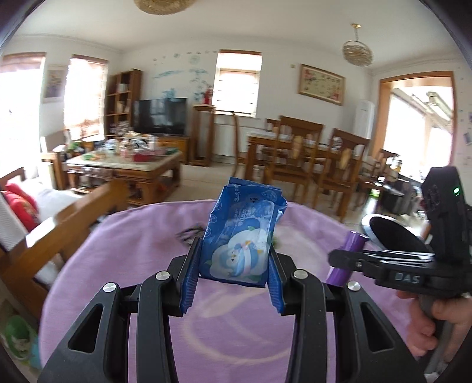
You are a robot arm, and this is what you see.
The blue sachet and the lilac cloth: which of them is farther from the lens?
(A) the blue sachet
(B) the lilac cloth
B
How wide is the blue sachet, so I know how far to open the claw?
(A) 2 cm
(B) 4 cm
B
Report the point-to-point distance between the blue sachet near <246, 211> and the lilac cloth near <232, 337>.
(A) 8 cm
(B) 27 cm
(C) 15 cm
(D) 5 cm
C
